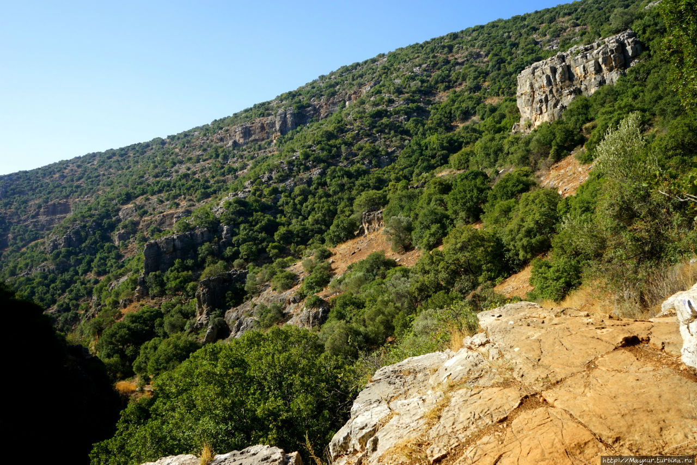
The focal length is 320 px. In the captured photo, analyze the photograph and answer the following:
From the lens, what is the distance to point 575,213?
15336 millimetres

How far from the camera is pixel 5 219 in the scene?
237 ft

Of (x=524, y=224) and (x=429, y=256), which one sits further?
(x=429, y=256)

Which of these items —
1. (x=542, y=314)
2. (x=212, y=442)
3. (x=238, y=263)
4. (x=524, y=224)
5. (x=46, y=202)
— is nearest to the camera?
(x=542, y=314)

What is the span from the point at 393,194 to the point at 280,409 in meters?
34.7

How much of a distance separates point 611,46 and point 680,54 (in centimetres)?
2648

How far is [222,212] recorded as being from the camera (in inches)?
2026

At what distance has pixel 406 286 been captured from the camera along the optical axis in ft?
65.8

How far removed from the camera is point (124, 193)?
228 feet

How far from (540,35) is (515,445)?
81.7 meters

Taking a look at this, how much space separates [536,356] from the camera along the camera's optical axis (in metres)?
4.61

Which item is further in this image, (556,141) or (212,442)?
(556,141)

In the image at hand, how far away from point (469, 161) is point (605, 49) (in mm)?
16321

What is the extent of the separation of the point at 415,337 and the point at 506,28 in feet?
304

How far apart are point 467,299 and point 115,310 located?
4345cm

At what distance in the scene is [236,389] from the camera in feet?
31.1

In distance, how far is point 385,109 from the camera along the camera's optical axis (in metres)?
66.0

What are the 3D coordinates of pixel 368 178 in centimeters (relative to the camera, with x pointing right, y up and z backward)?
(338, 896, -5231)

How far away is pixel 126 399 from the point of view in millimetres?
20500

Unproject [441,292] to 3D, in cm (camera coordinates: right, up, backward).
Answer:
(500, -321, -1703)

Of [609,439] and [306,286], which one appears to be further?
[306,286]

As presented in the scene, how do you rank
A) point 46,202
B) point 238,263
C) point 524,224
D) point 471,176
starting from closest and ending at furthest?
point 524,224, point 471,176, point 238,263, point 46,202

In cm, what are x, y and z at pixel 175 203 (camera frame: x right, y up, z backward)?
(-3478, 573, -6341)
